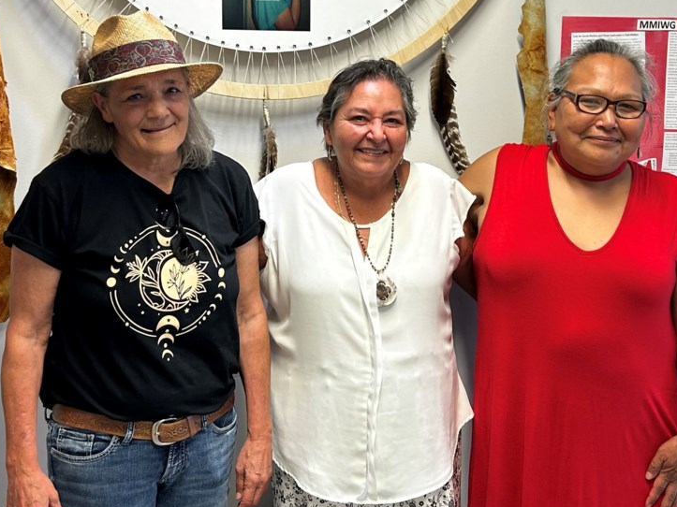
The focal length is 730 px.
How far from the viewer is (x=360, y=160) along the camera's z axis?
1.41 metres

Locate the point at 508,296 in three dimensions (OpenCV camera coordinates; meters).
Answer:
(0.35, 0.09, 1.49)

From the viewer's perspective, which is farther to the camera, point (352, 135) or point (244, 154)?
point (244, 154)

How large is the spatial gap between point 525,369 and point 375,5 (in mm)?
871

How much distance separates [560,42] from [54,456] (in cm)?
139

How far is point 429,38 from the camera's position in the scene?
167 centimetres

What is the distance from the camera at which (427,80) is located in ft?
5.65

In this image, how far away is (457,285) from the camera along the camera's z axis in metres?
1.75

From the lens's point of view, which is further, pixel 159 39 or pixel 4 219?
pixel 4 219

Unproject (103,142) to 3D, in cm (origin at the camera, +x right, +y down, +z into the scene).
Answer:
(-41, -19, 129)

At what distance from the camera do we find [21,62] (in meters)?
1.61

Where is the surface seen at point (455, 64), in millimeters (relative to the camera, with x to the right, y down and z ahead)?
(276, -447, 1728)

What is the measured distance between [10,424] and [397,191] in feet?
2.76

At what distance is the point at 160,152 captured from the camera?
124cm

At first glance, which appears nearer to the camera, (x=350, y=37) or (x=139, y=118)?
(x=139, y=118)

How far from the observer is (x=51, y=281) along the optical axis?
1.24 meters

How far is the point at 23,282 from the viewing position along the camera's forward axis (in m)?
1.23

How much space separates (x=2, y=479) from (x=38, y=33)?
1009 mm

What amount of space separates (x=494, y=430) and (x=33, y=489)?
0.89m

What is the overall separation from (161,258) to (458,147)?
2.56ft

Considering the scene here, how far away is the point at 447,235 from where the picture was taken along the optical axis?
150 cm
